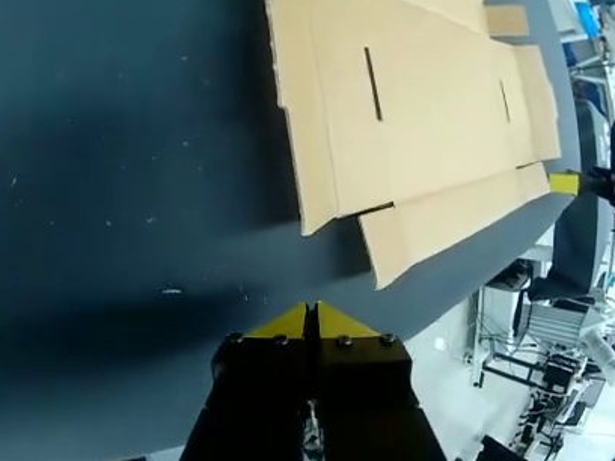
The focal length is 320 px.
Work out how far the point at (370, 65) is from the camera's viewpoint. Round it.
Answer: 16 centimeters.
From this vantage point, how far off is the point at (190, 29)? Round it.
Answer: 11 centimeters.
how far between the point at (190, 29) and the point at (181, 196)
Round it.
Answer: 7 centimeters.
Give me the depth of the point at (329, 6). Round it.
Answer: 14 centimeters.
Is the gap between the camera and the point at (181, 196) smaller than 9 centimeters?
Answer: Nope.
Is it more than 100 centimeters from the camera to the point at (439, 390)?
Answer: Yep.
